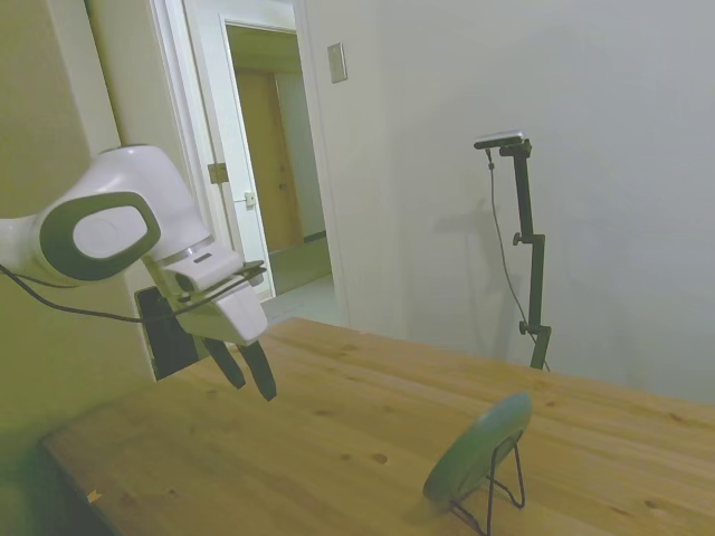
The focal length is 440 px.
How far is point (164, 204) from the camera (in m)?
0.502
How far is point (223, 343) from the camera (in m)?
0.635
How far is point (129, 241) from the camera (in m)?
0.459
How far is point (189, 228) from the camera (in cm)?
52.5
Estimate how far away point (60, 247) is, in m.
0.425
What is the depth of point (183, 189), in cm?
52.6
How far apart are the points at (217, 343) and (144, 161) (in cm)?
26.8
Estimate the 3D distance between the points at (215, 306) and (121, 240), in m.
0.128
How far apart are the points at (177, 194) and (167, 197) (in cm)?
1.3
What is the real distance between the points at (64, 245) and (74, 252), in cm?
1.1
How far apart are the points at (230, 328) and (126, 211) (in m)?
0.171
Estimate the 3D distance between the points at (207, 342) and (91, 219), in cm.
24.9
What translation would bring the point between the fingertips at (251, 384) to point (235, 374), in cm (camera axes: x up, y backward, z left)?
0.8, -2.6, 3.1
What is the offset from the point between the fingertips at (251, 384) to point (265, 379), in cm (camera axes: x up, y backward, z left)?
1.9, 4.2, -2.8
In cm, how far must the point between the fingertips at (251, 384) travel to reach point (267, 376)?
5.5
